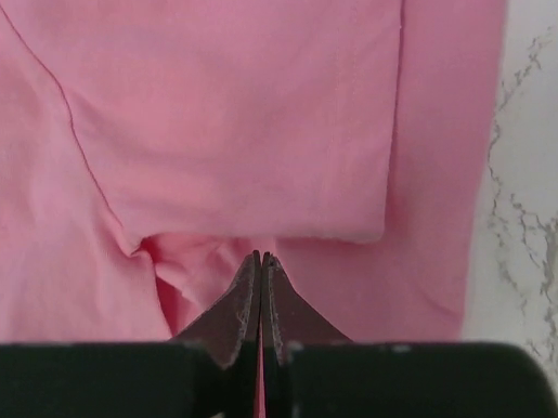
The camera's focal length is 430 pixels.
- Depth to point 387,231, please.
(A) 16.2 cm (B) 4.8 cm (C) 8.8 cm (D) 2.6 cm
- (A) 16.2 cm
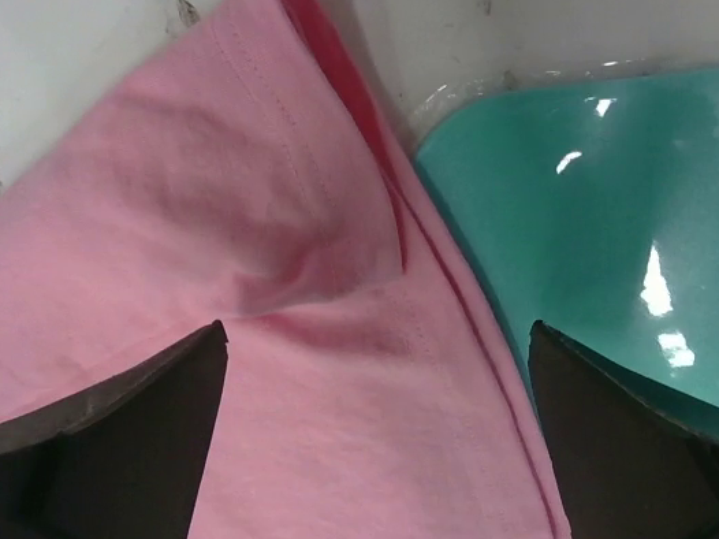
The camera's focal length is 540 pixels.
- Depth to point 51,329, please.
(A) 71.6 cm (B) 22.7 cm (C) 40.3 cm (D) 127.1 cm
- (B) 22.7 cm
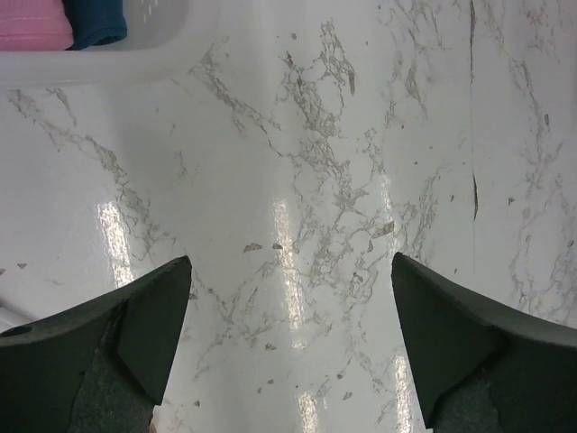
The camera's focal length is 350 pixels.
- Depth to point 459,190, please.
(A) 36.1 cm (B) 16.8 cm
- (A) 36.1 cm
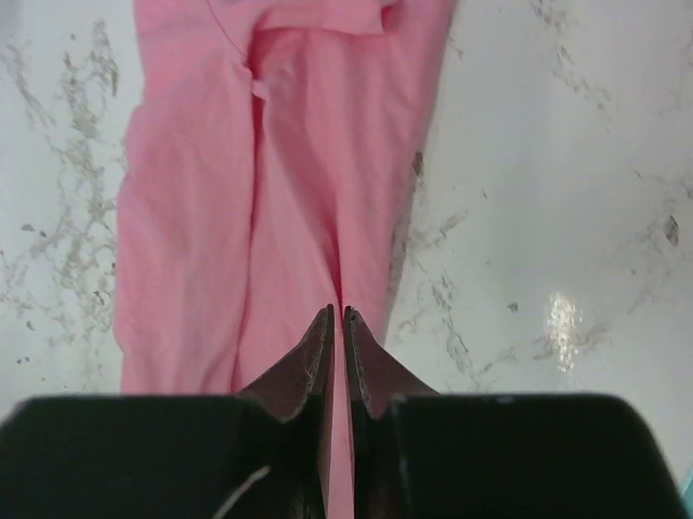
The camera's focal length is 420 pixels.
- Depth to point 134,80, please.
(A) 31.9 cm (B) 59.2 cm (C) 17.2 cm (D) 9.3 cm
- (A) 31.9 cm
